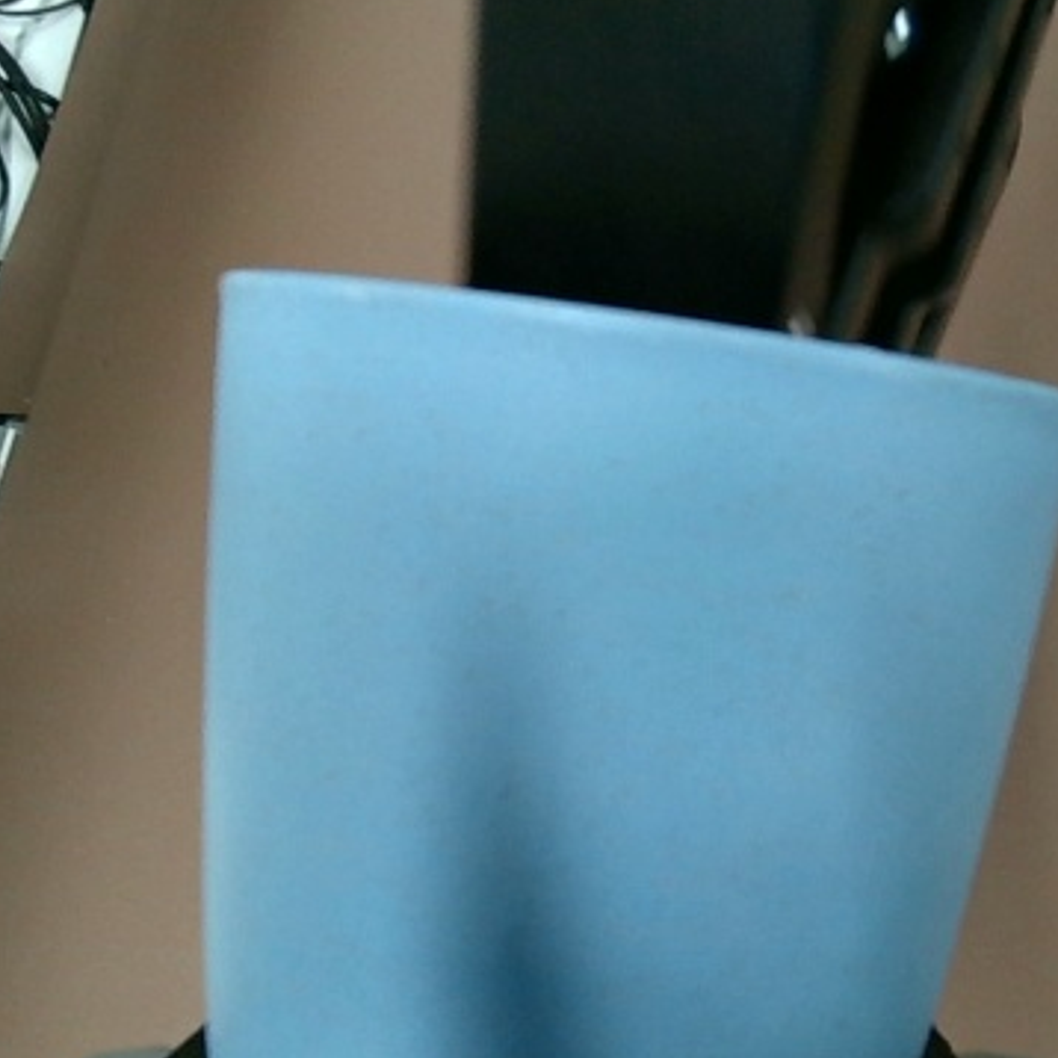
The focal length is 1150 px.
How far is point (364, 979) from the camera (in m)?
0.083
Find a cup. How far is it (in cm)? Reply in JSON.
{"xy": [628, 622], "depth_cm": 7.3}
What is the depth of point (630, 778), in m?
0.077
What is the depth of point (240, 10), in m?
0.725
